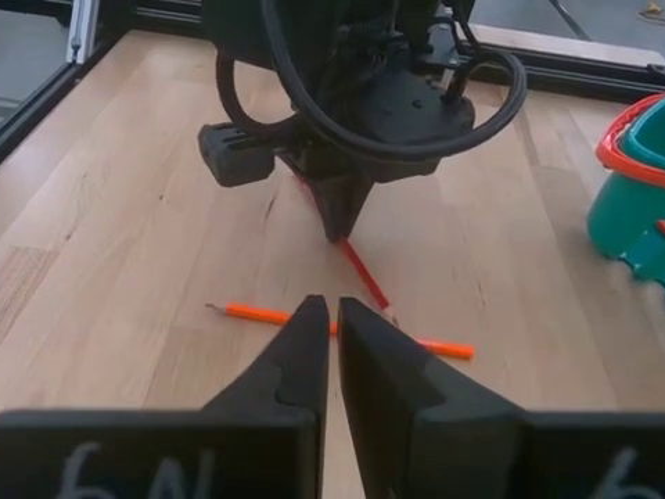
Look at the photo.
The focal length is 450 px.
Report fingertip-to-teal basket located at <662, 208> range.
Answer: 320 millimetres
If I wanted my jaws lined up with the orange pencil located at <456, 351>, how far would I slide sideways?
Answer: 94 millimetres right
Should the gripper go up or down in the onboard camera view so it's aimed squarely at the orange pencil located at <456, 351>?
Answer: Down
